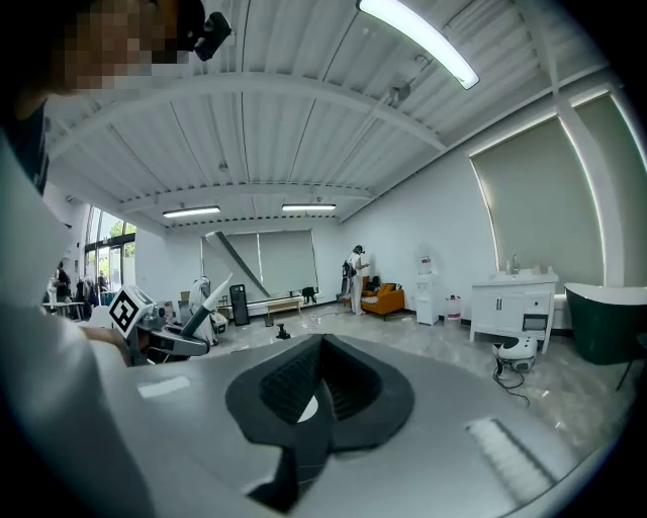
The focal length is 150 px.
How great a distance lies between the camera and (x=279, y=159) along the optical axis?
216.4 centimetres

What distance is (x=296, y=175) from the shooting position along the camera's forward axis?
2692 mm

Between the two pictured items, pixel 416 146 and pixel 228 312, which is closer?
pixel 416 146

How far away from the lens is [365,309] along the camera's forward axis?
11.728ft

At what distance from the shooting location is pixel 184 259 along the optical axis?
3.839m

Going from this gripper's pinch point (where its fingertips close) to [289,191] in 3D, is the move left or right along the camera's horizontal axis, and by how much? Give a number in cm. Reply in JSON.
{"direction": "left", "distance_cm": 66.8}

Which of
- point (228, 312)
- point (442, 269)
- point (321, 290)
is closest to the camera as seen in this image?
point (442, 269)

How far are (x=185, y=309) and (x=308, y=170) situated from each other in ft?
14.215

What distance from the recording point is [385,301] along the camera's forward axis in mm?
3082

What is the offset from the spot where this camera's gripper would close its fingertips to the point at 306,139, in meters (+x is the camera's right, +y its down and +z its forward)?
(-0.216, -1.730, 1.722)

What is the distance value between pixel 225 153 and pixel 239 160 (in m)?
0.250

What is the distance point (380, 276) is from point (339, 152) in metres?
3.118

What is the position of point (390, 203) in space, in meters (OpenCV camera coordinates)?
(1.633, -1.308, 3.384)

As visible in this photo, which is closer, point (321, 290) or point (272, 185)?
point (272, 185)

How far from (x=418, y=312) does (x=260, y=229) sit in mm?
4831

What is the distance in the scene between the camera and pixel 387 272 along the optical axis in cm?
371.2

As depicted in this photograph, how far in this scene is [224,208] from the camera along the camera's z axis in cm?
349.2

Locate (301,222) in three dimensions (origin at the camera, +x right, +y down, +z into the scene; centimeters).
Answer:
(-72.5, -125.5, 518.2)

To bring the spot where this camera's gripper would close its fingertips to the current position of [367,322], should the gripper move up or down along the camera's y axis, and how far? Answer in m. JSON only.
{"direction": "down", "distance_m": 1.334}

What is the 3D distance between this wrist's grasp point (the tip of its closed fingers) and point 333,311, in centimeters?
450.3

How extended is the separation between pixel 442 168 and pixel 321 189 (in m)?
2.419

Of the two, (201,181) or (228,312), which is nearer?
(201,181)

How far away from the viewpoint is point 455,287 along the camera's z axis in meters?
2.146

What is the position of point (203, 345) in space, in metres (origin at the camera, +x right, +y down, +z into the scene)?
(-0.217, 0.159, 0.215)

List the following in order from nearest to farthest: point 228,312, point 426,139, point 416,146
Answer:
1. point 426,139
2. point 416,146
3. point 228,312

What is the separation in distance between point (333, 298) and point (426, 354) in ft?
12.727

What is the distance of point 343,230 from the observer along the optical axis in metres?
5.415
